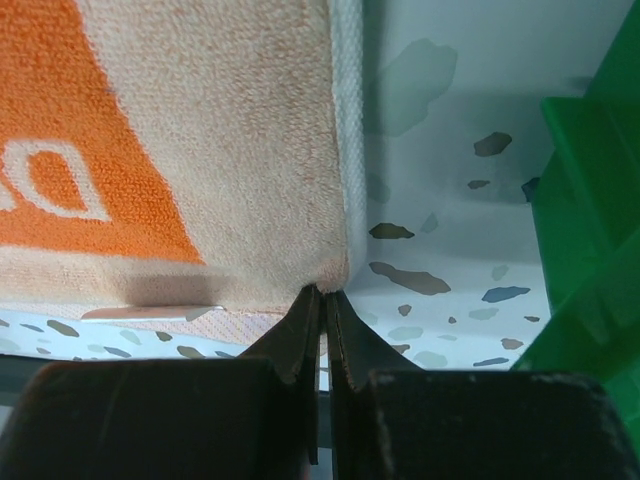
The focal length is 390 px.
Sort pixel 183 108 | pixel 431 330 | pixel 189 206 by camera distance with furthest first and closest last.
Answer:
pixel 431 330 → pixel 189 206 → pixel 183 108

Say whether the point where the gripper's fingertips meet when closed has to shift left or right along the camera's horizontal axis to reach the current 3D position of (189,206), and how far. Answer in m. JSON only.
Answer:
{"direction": "left", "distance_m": 0.041}

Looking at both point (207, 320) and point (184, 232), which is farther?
point (207, 320)

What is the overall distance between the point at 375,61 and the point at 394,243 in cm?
5.9

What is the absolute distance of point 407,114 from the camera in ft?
0.298

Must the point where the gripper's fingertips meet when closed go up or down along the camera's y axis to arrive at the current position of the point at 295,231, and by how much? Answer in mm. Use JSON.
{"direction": "up", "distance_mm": 22}

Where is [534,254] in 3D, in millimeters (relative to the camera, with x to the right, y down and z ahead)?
(65, 3, 122)

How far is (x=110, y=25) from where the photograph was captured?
0.267 ft

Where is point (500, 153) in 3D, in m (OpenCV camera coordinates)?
(0.042, -0.023, 0.096)

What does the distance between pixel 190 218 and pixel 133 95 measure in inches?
1.61

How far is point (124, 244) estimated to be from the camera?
0.136 meters

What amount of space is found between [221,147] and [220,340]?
12.2cm

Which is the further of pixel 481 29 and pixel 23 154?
pixel 23 154

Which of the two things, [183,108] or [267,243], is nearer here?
[183,108]

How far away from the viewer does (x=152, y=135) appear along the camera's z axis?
0.333 feet

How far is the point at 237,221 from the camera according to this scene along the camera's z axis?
12.3 centimetres

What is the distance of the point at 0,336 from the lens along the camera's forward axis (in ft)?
0.771

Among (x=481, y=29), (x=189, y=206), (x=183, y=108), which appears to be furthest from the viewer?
(x=189, y=206)

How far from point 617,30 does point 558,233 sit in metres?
0.039

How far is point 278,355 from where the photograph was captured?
0.081 metres

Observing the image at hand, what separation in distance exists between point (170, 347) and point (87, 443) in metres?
0.201

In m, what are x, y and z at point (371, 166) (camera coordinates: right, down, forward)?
(0.011, -0.021, 0.104)

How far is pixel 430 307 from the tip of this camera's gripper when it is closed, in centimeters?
4.2

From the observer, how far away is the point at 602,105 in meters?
0.070

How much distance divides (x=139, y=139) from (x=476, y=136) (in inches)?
3.36

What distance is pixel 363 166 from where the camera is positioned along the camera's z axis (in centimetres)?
10.1

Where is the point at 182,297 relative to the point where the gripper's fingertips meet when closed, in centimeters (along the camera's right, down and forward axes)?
(-5.8, 0.3, 1.0)
